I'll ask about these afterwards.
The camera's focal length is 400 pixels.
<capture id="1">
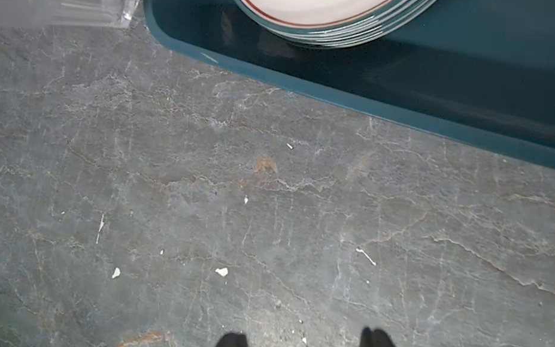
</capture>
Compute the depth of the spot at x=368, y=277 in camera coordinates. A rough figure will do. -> 27 centimetres
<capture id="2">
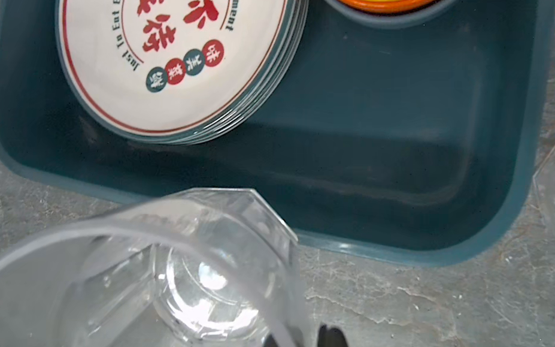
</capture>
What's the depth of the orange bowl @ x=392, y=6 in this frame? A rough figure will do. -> 21 centimetres
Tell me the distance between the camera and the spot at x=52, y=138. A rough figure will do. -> 32 centimetres
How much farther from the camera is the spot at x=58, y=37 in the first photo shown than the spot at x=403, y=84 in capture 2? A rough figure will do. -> 21 centimetres
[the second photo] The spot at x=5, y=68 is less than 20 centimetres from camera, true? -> no
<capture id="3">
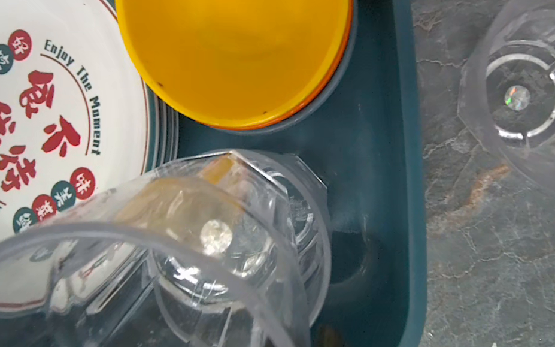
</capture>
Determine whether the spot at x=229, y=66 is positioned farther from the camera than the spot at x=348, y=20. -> yes
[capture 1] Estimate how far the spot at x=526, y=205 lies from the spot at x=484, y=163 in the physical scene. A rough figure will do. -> 3 centimetres
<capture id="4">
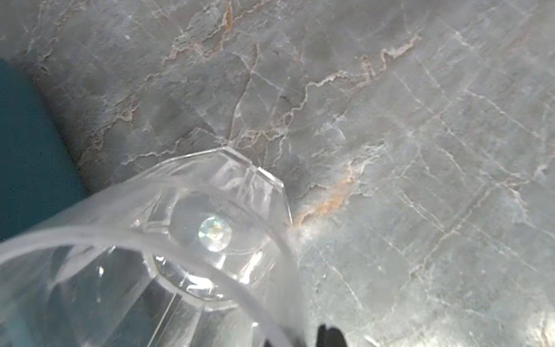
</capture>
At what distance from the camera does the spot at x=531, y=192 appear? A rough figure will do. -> 15 centimetres
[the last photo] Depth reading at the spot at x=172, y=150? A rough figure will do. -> 20 centimetres
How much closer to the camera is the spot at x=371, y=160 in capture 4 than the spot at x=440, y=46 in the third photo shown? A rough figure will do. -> 6 centimetres
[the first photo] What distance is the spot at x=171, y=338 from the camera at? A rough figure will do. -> 34 centimetres
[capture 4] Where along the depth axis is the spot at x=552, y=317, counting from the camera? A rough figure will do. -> 16 centimetres
